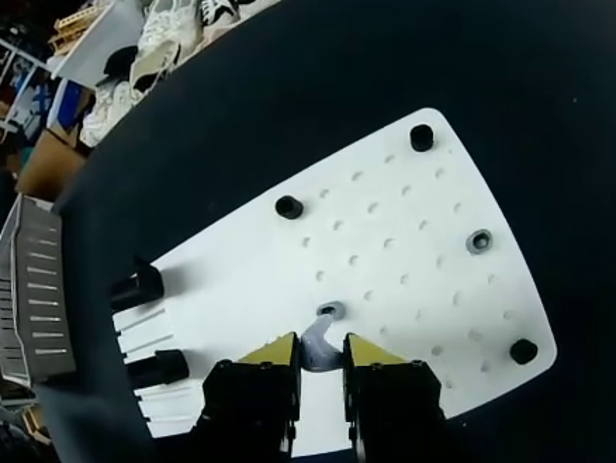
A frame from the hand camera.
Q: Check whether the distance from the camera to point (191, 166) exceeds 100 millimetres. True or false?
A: True
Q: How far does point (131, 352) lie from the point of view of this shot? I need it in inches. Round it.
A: Around 8 inches
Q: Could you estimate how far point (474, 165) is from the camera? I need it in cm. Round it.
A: Around 13 centimetres
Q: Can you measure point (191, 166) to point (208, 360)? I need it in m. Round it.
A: Around 0.14 metres
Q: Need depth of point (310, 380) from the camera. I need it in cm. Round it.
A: Around 15 centimetres
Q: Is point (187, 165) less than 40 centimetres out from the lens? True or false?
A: True
